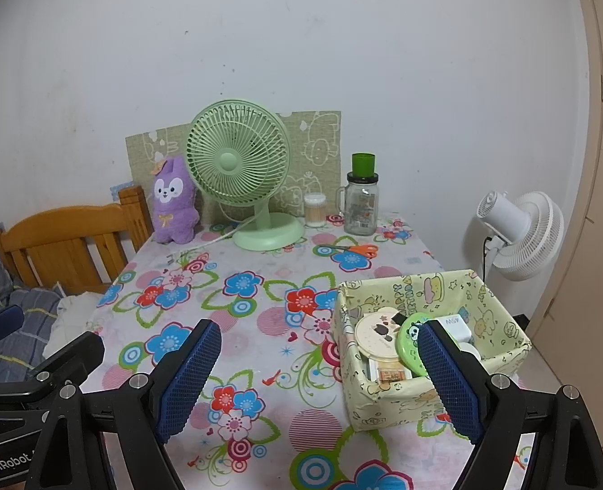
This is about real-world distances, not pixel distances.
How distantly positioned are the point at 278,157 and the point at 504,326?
439mm

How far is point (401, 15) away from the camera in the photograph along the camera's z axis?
0.50 meters

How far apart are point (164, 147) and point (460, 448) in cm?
84.6

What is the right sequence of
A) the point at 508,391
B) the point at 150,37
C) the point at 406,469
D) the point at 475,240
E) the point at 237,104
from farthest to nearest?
the point at 475,240 → the point at 150,37 → the point at 237,104 → the point at 406,469 → the point at 508,391

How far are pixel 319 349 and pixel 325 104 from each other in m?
0.56

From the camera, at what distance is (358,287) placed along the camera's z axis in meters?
0.33

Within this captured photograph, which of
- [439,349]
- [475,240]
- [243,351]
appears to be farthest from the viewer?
[475,240]

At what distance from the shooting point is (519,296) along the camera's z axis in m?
1.00

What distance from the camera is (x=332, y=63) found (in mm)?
576

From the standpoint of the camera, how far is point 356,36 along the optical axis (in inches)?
21.22

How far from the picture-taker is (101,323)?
0.40m

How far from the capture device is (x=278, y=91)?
60.7cm

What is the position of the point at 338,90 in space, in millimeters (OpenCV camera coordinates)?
(88, -385, 610)

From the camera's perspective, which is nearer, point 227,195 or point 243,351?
point 243,351

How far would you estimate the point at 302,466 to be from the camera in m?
0.21

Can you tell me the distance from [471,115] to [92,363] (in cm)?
91.4

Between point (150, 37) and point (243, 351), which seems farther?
point (150, 37)

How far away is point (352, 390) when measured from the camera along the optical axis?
223mm

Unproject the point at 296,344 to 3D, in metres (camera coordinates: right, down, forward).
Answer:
(-0.008, 0.138, 0.368)

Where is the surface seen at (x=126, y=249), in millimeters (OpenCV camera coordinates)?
(-567, 13, 768)

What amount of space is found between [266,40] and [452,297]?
0.67m

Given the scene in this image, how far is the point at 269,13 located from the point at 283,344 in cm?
71.7
